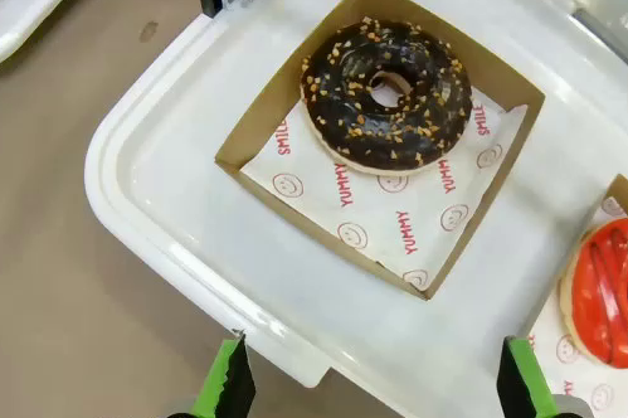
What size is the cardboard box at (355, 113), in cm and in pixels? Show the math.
Actual size ≈ 13.3 cm
Edges: (283, 65), (490, 203)
Size in the image = √((490 - 283)² + (203 - 65)²) = 249 px
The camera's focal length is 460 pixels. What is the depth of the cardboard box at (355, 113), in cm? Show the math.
Distance from the camera = focal length · actual size / size in the image = 460 · 13.3 / 249 = 24.6 cm
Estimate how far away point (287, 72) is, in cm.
23.4
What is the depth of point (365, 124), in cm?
22.2
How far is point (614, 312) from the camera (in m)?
0.227
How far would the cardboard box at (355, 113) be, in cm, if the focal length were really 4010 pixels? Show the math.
Distance from the camera = focal length · actual size / size in the image = 4010 · 13.3 / 249 = 214.2 cm
